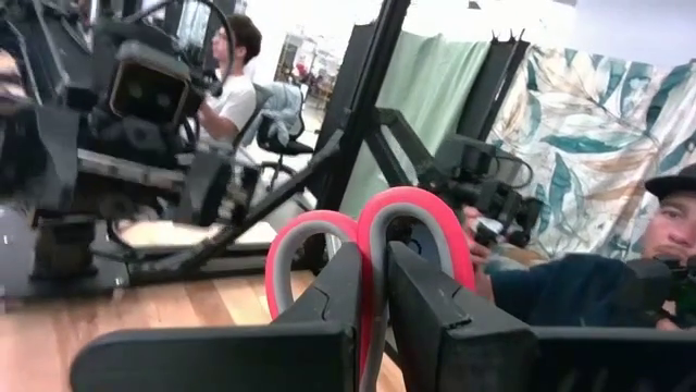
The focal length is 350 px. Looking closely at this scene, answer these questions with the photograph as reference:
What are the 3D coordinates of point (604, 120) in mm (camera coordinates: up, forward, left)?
(409, 1812, -1318)

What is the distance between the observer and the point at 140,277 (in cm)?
46.6

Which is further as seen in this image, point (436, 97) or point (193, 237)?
point (436, 97)

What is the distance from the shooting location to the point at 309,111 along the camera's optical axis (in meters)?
4.08

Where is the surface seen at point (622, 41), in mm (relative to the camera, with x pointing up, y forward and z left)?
(803, 1782, -1391)

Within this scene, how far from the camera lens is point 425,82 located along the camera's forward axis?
2.76 m

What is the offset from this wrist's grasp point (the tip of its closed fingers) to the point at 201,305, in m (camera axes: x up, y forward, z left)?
(-0.125, 0.366, 0.212)

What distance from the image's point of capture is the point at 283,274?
12.4 centimetres

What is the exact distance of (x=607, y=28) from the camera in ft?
6.02

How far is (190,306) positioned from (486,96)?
2180 mm

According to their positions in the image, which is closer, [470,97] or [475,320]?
[475,320]

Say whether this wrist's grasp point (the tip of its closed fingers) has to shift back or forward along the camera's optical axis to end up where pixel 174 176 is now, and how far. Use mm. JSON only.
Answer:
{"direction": "forward", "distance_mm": 157}

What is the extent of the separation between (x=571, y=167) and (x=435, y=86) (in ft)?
3.76

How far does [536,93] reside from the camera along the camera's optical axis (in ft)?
6.52

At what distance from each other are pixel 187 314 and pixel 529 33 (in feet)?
7.50

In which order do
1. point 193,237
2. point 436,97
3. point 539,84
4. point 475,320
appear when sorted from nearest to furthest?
point 475,320 < point 193,237 < point 539,84 < point 436,97

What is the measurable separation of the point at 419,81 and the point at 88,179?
9.281 feet

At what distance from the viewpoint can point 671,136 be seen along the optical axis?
1638 millimetres

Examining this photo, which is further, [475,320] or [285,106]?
[285,106]

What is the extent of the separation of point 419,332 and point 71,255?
478 millimetres

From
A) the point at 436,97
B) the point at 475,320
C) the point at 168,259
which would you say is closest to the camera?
the point at 475,320

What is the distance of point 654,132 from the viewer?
1.69 meters

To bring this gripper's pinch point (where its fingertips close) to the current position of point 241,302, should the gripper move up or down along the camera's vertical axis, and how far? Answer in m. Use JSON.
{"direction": "down", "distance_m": 0.130}

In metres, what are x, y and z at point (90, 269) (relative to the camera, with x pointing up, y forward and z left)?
(-0.087, 0.430, 0.320)

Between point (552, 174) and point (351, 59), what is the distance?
1950 mm

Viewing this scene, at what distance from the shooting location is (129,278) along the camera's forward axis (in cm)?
45.6

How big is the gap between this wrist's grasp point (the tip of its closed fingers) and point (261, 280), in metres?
0.50
